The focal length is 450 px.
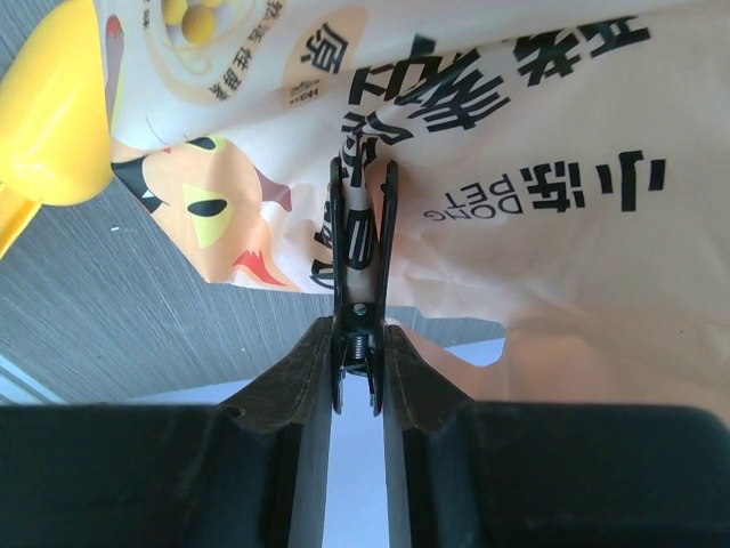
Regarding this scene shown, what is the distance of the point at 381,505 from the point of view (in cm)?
48.7

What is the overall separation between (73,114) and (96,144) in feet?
0.053

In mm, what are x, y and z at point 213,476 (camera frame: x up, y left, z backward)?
(-16, 12, -36)

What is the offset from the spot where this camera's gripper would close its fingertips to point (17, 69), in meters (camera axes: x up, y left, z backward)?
(0.110, 0.155, -0.051)

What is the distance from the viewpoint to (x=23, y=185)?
0.709 feet

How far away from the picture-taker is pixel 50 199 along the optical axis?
0.742 feet

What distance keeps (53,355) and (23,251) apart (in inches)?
5.83

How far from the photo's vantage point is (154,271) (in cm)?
34.3

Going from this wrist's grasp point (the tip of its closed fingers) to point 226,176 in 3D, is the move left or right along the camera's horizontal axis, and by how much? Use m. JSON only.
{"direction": "left", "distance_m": 0.044}

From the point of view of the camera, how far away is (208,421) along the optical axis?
3.4cm

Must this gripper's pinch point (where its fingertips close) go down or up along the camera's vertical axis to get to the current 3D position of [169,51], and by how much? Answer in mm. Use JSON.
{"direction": "up", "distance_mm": 65}

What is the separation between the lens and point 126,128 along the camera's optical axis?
0.121 meters

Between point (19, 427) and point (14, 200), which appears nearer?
point (19, 427)

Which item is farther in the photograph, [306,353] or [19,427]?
[306,353]

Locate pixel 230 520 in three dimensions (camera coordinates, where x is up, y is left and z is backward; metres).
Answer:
(-0.023, 0.013, -0.041)

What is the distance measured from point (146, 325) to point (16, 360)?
0.127 metres

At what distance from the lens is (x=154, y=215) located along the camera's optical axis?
155mm

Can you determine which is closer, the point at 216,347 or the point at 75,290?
the point at 75,290

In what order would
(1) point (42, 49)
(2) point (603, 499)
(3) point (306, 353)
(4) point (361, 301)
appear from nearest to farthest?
(2) point (603, 499), (3) point (306, 353), (4) point (361, 301), (1) point (42, 49)

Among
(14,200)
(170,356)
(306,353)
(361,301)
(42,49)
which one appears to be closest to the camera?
(306,353)

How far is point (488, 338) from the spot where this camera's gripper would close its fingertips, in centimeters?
43.6

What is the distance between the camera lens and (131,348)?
1.388 ft

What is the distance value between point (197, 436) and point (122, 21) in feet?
0.367

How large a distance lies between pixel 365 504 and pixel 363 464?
4.1 cm

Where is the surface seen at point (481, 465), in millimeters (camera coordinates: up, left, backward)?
(-14, -8, -32)

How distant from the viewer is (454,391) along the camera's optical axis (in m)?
0.086

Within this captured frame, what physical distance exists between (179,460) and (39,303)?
0.398 meters
